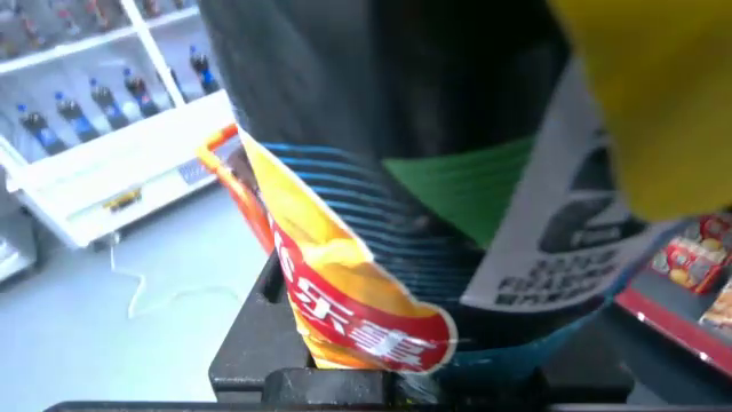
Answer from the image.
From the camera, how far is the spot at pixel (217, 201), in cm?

Around 176.5 cm.

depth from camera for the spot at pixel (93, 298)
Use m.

Around 1.496 m.

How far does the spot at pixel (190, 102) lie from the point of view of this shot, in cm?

Around 171.0 cm.

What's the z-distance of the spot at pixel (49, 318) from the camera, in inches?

Around 57.5 in.

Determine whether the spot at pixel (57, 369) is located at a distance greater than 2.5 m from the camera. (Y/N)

N.

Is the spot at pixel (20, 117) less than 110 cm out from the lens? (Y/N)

N.

